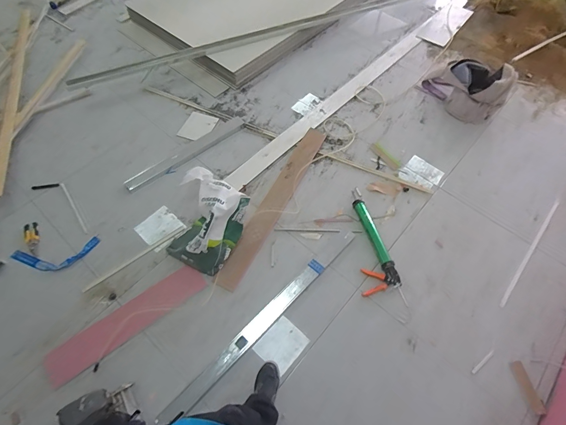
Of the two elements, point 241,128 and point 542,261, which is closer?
point 542,261

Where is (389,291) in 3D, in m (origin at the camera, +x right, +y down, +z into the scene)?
(0.472, 0.351, 1.453)

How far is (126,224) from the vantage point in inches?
61.29

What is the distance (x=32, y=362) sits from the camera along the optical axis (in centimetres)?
115.1

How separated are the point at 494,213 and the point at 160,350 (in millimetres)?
1638

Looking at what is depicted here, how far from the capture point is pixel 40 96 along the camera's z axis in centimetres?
176.1

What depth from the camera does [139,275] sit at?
1.42m

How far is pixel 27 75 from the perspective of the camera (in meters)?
1.79

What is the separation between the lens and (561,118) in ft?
6.11

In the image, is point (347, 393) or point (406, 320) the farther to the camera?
point (406, 320)

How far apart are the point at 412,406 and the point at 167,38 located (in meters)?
2.56

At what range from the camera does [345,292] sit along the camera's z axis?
144.6 centimetres

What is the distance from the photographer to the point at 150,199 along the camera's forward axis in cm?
162.5

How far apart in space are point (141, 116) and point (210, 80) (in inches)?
18.56

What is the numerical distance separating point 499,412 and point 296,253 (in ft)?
3.18

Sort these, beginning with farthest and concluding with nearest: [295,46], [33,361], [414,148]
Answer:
1. [295,46]
2. [414,148]
3. [33,361]

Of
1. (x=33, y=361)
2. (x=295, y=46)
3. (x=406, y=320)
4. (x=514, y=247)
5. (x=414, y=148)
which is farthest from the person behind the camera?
(x=295, y=46)

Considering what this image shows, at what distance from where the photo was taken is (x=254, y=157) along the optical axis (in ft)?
5.92

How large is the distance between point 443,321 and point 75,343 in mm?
1461

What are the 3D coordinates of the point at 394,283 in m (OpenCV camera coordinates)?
(0.500, 0.318, 1.462)

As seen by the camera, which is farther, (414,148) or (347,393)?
(414,148)

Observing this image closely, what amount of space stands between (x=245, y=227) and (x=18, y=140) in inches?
47.51

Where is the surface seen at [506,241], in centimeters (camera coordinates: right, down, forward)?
(106.5, 13.8, 156.0)
